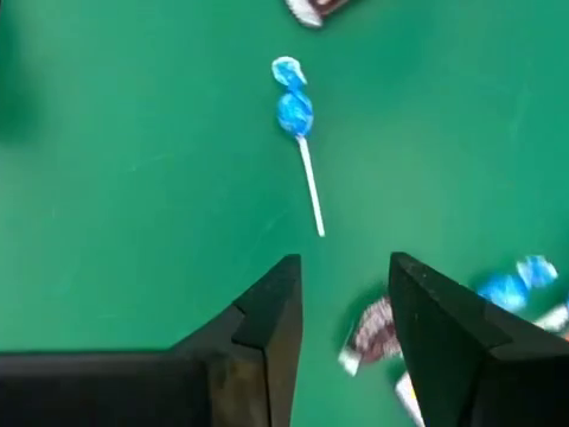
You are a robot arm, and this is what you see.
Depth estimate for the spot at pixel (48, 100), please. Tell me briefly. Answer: The spot at pixel (48, 100) sits about 8.5 inches away.
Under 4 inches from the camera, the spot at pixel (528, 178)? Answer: No.
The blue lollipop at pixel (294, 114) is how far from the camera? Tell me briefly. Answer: It's about 8.0 inches away.
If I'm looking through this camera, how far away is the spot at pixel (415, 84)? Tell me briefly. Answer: Around 8.6 inches.
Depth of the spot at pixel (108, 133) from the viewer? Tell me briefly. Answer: The camera is 8.6 inches from the spot at pixel (108, 133).
